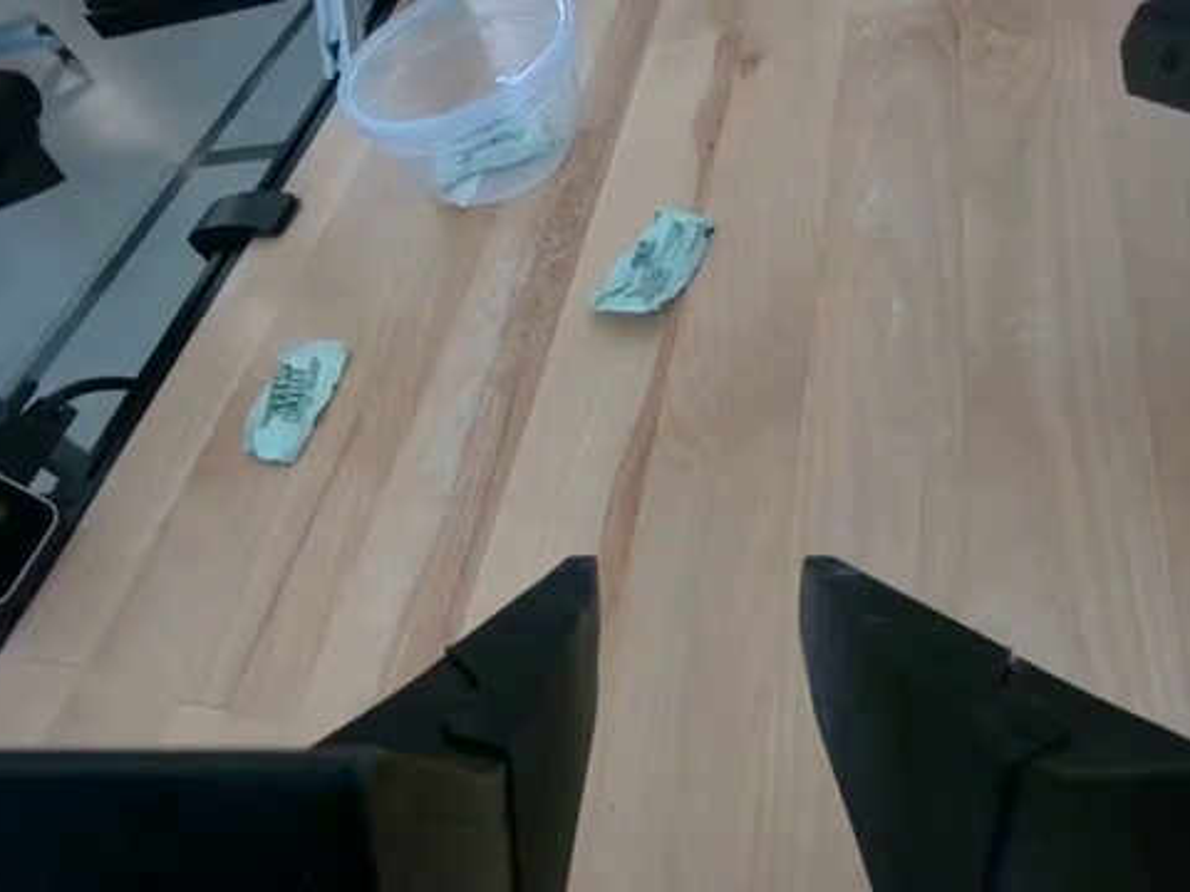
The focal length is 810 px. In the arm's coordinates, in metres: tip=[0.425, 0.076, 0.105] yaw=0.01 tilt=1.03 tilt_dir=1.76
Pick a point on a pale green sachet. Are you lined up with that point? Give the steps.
Pale green sachet: at (286, 410)
Where the gripper would land, going straight down: (795, 787)
Gap right in the image ≈ -0.176 m
Gap up in the image ≈ 0.149 m
Image right, in the arm's axes = (cos(yaw), sin(yaw)) = (cos(0.01), sin(0.01)) = (1.000, 0.010)
Image up, in the arm's axes = (-sin(yaw), cos(yaw)) = (-0.010, 1.000)
Move = gap right * image right + gap up * image up = -0.176 * (1.000, 0.010) + 0.149 * (-0.010, 1.000) = (-0.177, 0.147) m
Goal = tip + move = (0.425, 0.076) + (-0.177, 0.147) = (0.248, 0.223) m
Distance to move = sqrt((-0.177)^2 + 0.147^2) = 0.230 m
Lined up (within 0.02 m)? 0.230 >= 0.02, so no
